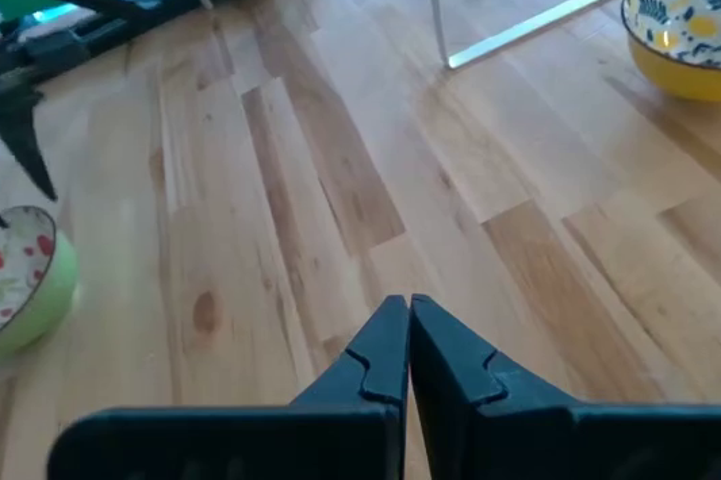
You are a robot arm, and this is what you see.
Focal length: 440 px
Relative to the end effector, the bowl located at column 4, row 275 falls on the left.
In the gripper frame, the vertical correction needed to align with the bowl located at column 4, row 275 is 9.8 cm down.
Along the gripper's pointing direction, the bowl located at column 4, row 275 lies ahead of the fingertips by 22.6 cm.
